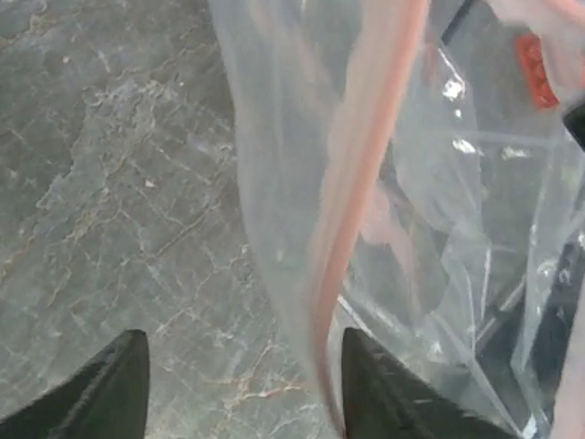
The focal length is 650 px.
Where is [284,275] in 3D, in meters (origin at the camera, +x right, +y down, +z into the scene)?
(-0.005, 0.034, 0.392)

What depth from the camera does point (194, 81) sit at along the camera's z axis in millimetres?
369

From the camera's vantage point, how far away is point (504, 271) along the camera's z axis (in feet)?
1.69

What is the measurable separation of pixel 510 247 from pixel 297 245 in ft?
0.69

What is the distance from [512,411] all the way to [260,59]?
316 millimetres

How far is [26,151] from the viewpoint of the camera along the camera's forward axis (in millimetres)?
309

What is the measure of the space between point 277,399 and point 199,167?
143mm

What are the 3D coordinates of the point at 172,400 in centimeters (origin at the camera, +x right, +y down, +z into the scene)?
(-6.5, 9.7, 33.9)

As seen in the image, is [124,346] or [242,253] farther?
[242,253]

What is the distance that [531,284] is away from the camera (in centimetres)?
52.7

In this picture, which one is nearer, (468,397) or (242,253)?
(242,253)

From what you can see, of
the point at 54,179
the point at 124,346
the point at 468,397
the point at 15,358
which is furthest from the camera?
the point at 468,397

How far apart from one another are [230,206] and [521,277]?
0.881 feet

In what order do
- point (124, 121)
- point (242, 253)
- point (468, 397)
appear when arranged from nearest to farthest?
point (124, 121) → point (242, 253) → point (468, 397)

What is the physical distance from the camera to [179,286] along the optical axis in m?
0.35

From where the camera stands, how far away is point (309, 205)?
0.41m

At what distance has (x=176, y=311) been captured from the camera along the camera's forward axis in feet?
1.14

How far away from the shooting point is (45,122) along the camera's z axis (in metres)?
0.32

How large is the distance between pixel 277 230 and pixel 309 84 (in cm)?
9.7

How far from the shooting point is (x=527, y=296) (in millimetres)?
521

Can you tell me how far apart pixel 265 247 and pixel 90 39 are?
14.9 centimetres

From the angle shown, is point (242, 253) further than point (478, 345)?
No

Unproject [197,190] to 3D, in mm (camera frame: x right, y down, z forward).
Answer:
(-54, -16, 363)
